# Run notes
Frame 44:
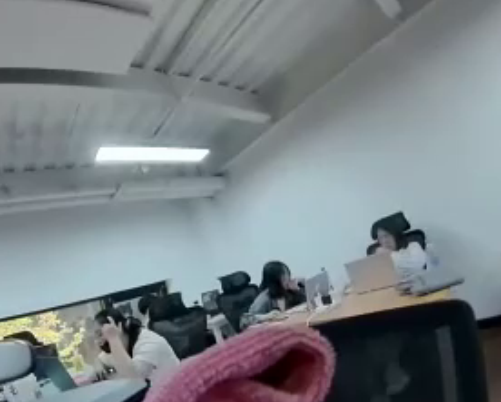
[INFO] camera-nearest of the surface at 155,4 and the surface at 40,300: surface at 155,4
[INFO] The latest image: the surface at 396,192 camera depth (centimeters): 254
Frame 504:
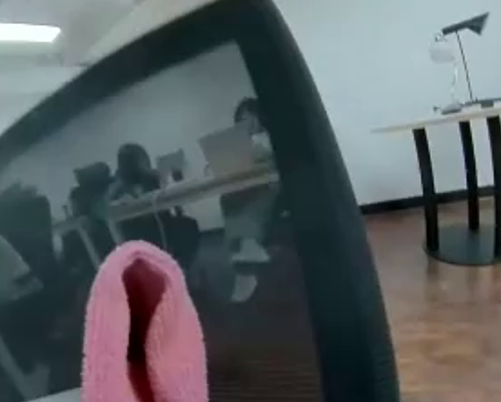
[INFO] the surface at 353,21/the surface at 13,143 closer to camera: surface at 13,143
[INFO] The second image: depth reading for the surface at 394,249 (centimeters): 178
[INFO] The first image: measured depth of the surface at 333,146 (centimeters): 291
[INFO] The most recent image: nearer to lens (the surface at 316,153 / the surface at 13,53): surface at 316,153
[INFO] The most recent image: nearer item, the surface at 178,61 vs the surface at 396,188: surface at 178,61
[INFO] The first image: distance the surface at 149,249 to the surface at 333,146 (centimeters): 260
